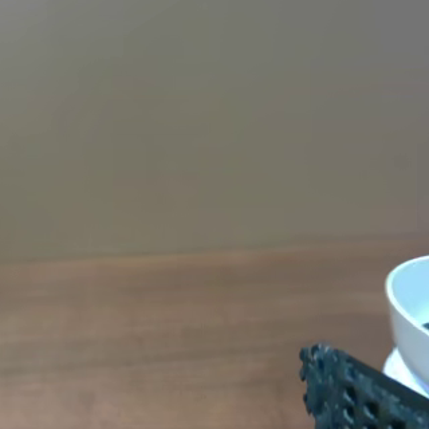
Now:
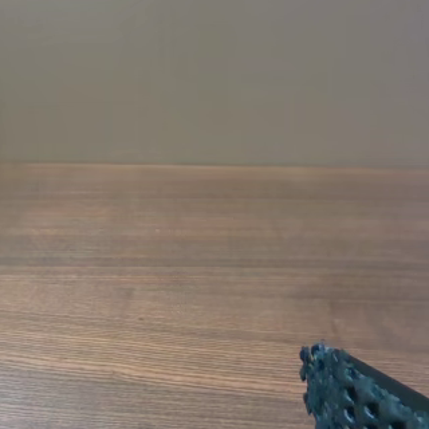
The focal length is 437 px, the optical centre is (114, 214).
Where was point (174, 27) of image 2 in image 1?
[115, 137]
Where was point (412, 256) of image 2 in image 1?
[344, 332]
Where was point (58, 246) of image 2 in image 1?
[20, 353]
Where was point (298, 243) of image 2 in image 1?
[244, 329]
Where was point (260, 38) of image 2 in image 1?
[191, 142]
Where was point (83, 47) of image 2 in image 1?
[34, 158]
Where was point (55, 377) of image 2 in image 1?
out of view
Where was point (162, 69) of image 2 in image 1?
[108, 172]
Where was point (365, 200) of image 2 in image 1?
[301, 279]
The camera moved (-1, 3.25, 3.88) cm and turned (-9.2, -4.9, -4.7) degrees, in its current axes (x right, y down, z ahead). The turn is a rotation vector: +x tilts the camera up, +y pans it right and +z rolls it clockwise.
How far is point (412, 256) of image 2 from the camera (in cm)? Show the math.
Same point in image 1: (344, 332)
Lens distortion: small
With the camera's turn undone = (344, 332) rotated by (9.2, 4.9, 4.7) degrees = (377, 283)
Disparity in x = 377 − 412 = -35 px
Pixels from centre = 377 − 114 = 263 px
Depth = (focal length × move right − pixels from centre × move ahead) ÷ disparity = (437 × (-1) − 263 × 3.88) ÷ (-35) = (-437 − 1020.44) ÷ (-35) = -1457.44 ÷ (-35) = 41.6 cm
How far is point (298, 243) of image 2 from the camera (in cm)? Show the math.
Same point in image 1: (244, 329)
Lens distortion: small
With the camera's turn undone = (244, 329) rotated by (9.2, 4.9, 4.7) degrees = (274, 270)
Disparity in y = 270 − 243 = 27 px
Pixels from centre = 270 − 214 = 56 px
Depth = (focal length × move down − pixels from centre × move ahead) ÷ disparity = (437 × 3.25 − 56 × 3.88) ÷ 27 = (1420.25 − 217.28) ÷ 27 = 1202.97 ÷ 27 = 44.6 cm
